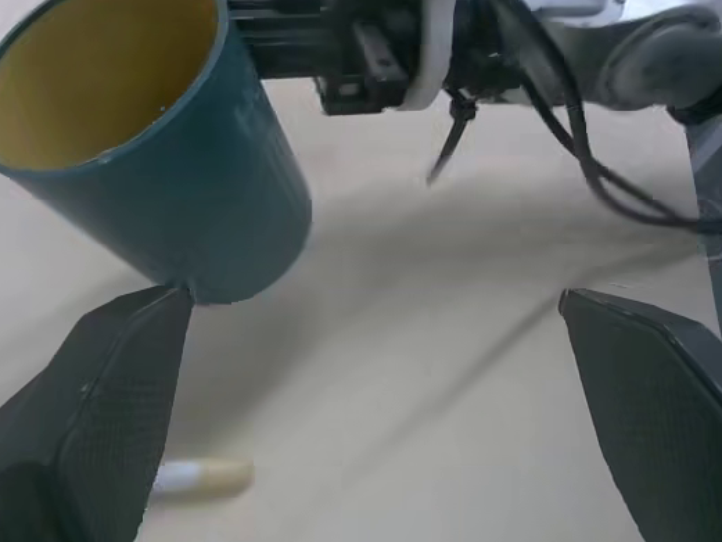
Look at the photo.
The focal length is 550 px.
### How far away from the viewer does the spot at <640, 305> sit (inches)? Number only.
3.5

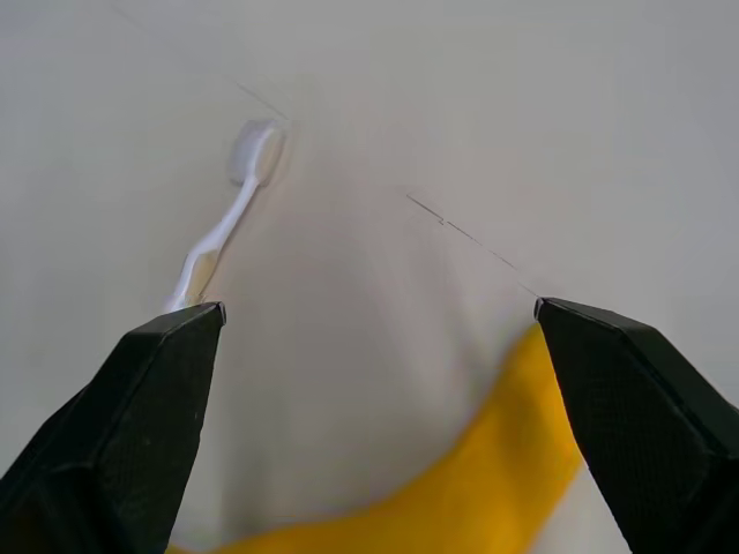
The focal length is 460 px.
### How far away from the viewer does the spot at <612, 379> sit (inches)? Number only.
2.9

